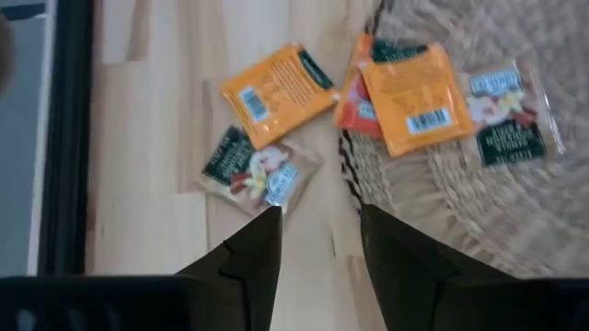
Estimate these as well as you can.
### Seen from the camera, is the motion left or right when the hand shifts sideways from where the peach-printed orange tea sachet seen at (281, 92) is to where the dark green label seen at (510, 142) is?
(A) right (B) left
(A)

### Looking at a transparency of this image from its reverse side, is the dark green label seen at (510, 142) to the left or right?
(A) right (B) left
(B)

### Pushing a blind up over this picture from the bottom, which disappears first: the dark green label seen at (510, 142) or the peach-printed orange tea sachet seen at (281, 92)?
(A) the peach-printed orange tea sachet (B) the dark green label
(B)

